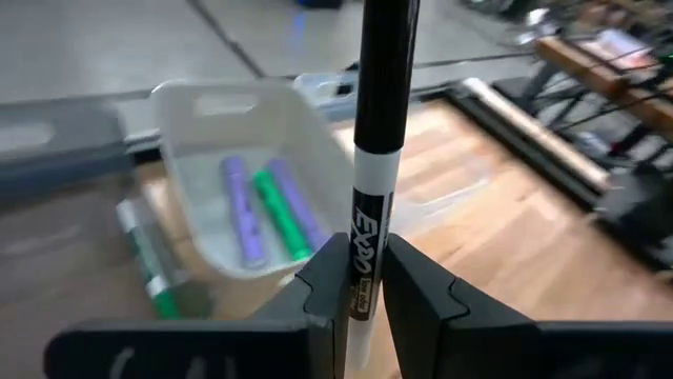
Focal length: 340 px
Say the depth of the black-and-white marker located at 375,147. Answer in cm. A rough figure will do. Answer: Maybe 8 cm.
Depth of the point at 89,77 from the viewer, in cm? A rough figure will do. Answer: 182 cm.
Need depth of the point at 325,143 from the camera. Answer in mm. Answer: Somewhere near 318 mm.
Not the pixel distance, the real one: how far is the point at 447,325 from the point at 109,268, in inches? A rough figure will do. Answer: Around 10 in, point to point.
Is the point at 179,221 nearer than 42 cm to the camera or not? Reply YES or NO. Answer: YES
